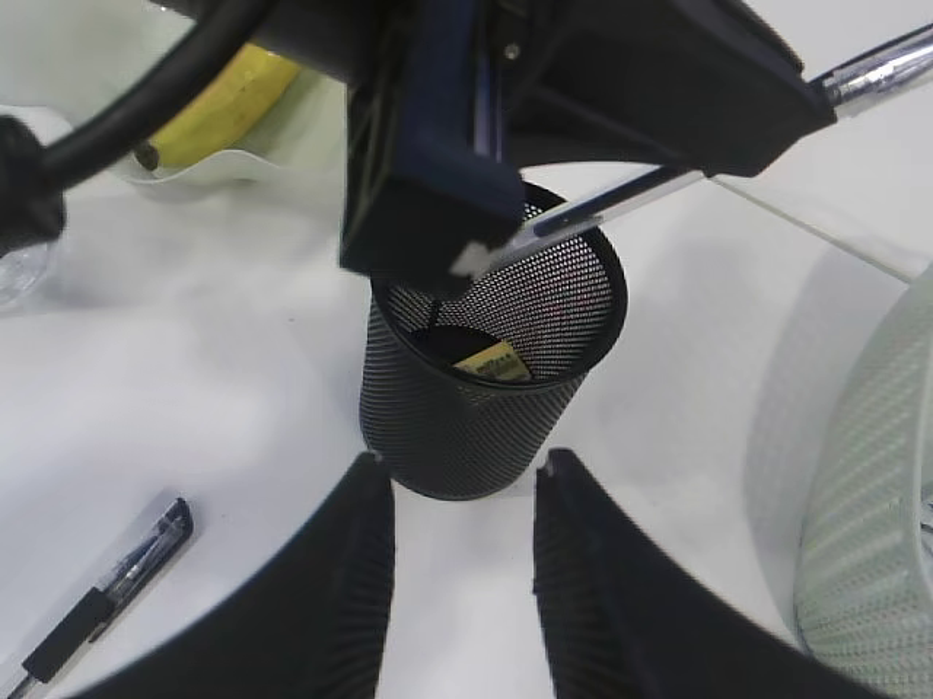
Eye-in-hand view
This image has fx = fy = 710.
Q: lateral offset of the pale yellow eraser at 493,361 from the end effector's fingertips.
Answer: right by 16 mm
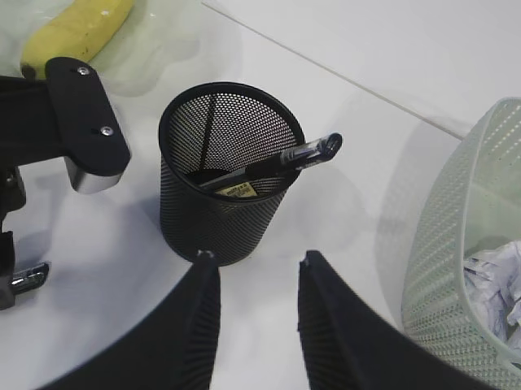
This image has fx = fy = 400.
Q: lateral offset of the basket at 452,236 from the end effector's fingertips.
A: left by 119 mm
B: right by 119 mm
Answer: B
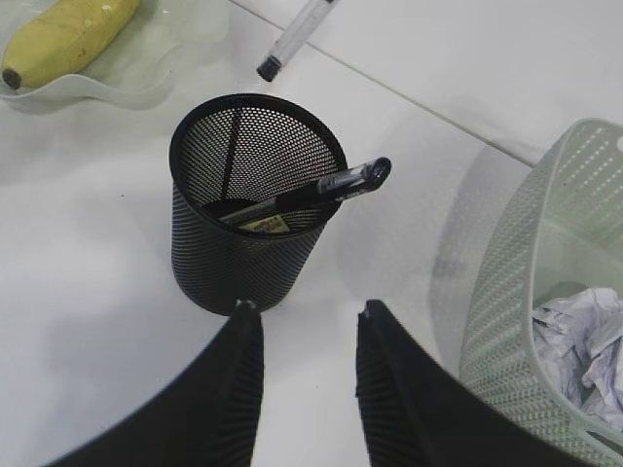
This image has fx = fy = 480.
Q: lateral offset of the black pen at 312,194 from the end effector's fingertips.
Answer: right by 4 mm
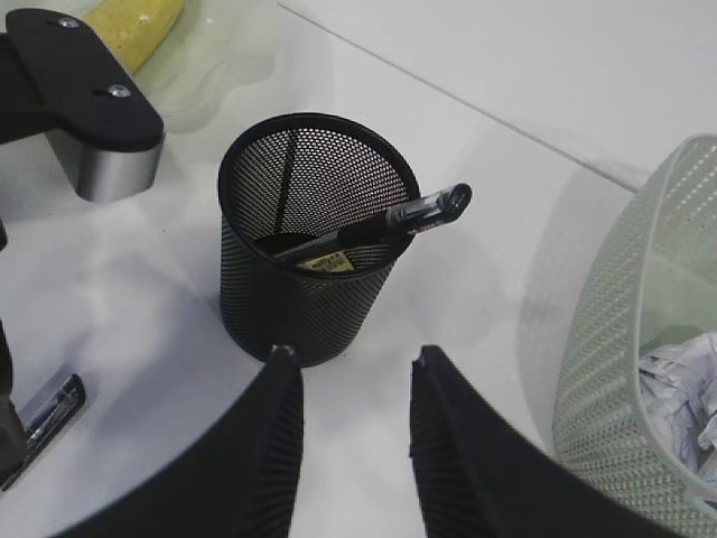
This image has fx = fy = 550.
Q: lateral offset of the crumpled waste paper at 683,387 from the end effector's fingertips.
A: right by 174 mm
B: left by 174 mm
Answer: A
